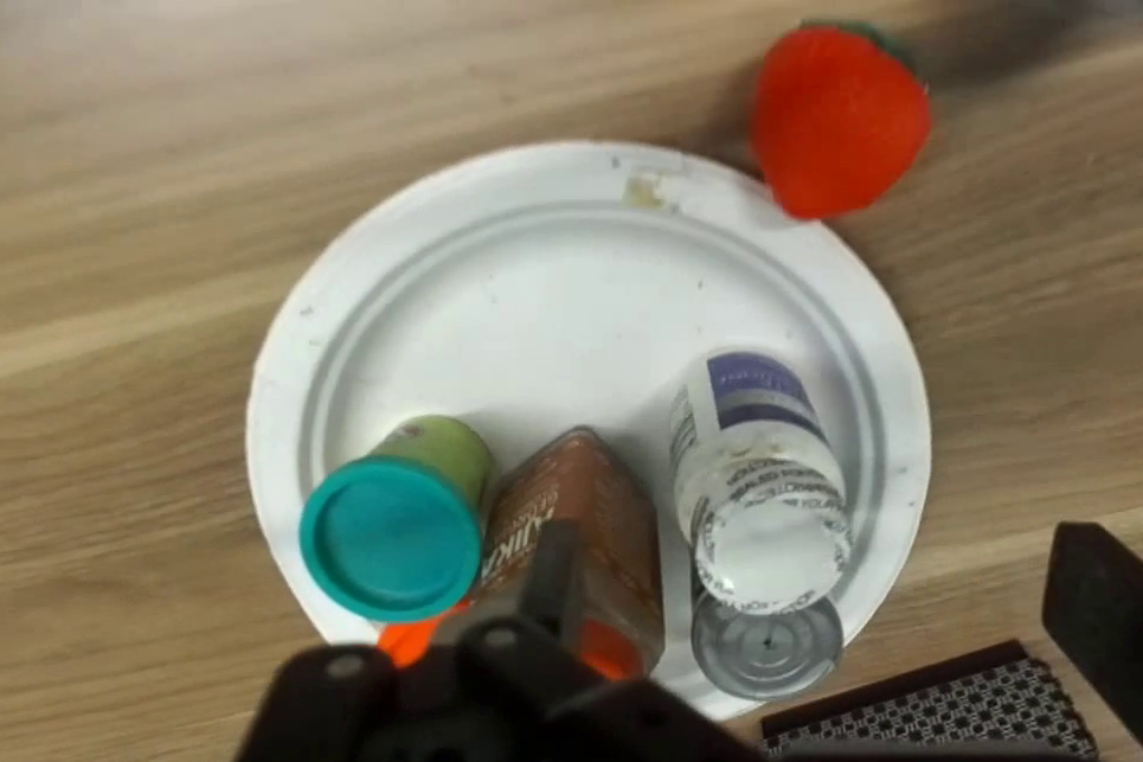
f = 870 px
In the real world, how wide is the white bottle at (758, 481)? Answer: 4.4 cm
